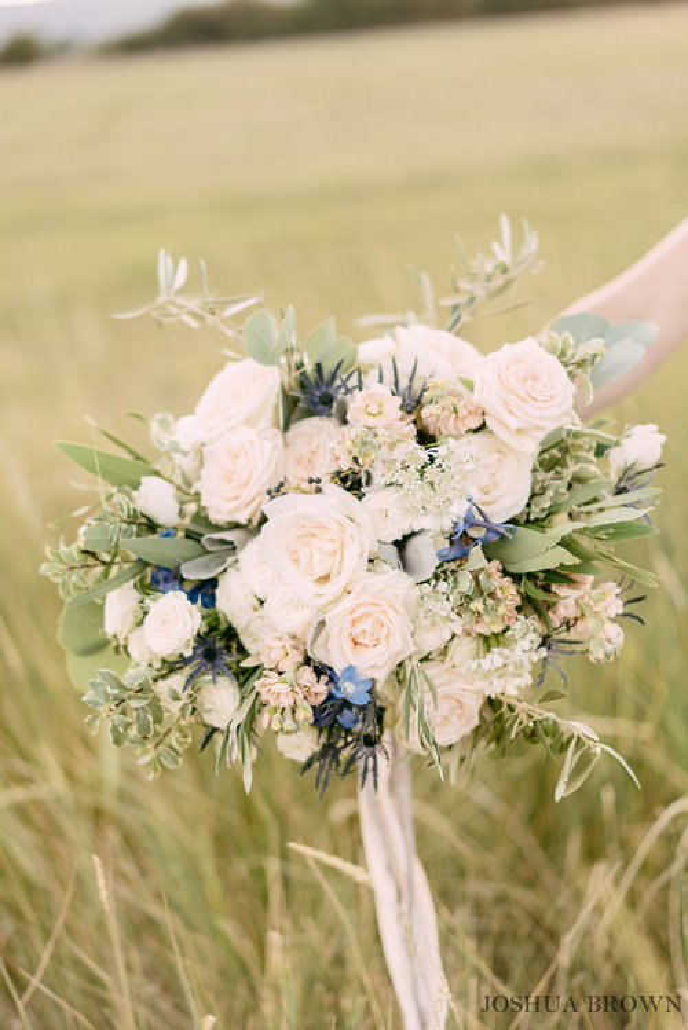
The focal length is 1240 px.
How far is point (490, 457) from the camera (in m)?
0.76
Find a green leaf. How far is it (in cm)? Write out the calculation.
Location: (108, 465)
Endpoints: (57, 446), (156, 475)
Span in pixels = √((156 − 57)² + (475 − 446)²) = 103 px
Actual span ≈ 6.8 cm
Depth = focal length × actual span ÷ span in pixels = 1240 × 6.8 ÷ 103 = 81.9 cm
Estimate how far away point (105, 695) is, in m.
0.75
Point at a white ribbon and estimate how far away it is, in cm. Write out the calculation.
Location: (403, 893)
Endpoints: (387, 739), (425, 1027)
Span in pixels = √((425 − 387)² + (1027 − 739)²) = 290 px
Actual span ≈ 20.7 cm
Depth = focal length × actual span ÷ span in pixels = 1240 × 20.7 ÷ 290 = 88.5 cm
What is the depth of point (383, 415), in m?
0.74
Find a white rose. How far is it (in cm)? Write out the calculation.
Location: (317, 542)
Endpoints: (315, 494), (319, 605)
Span in pixels = √((319 − 315)² + (605 − 494)²) = 111 px
Actual span ≈ 6.5 cm
Depth = focal length × actual span ÷ span in pixels = 1240 × 6.5 ÷ 111 = 72.6 cm
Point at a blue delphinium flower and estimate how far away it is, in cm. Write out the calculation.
Location: (472, 541)
Endpoints: (438, 554), (508, 523)
Span in pixels = √((508 − 438)² + (554 − 523)²) = 77 px
Actual span ≈ 4.6 cm
Depth = focal length × actual span ÷ span in pixels = 1240 × 4.6 ÷ 77 = 74.1 cm
